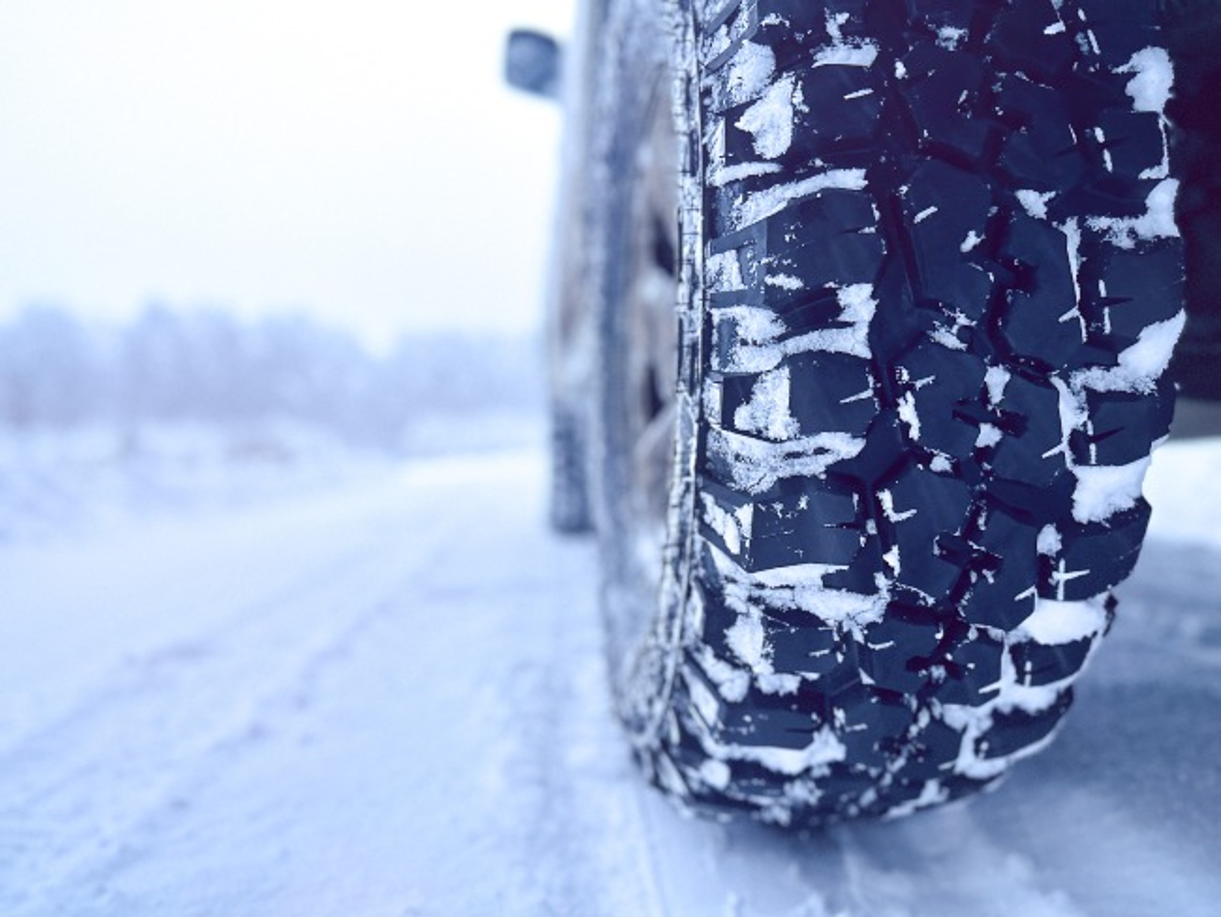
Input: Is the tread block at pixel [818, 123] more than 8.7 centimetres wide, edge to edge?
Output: no
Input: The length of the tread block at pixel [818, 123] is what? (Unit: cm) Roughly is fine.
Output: 7 centimetres
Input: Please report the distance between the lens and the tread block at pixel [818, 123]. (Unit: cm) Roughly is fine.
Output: 37 centimetres
